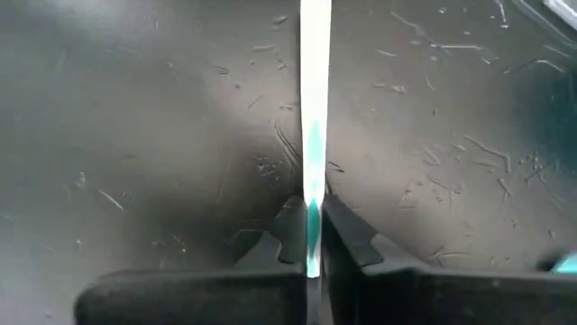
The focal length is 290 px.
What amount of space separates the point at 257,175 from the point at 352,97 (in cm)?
4.4

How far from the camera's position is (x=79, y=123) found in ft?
0.33

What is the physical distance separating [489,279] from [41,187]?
0.12 m

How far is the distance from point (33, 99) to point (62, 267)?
0.189 ft

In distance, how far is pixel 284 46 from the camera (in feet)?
0.35

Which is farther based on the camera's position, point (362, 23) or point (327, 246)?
point (362, 23)

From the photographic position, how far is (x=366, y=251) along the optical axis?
6.5 cm

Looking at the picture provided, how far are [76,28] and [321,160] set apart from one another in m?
0.10

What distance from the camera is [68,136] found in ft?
0.33

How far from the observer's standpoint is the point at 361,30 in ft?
0.35

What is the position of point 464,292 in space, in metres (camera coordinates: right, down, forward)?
(0.022, 0.016, 0.035)

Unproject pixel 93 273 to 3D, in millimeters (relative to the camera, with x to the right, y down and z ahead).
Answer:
(-66, 37, 98)

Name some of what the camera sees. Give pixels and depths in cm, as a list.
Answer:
- slim shiny utensil (314, 135): 10.5 cm

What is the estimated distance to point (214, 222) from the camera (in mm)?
102

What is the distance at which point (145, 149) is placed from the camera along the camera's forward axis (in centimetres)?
10.1

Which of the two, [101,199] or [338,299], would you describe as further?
[101,199]

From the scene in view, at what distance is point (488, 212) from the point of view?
0.11 meters
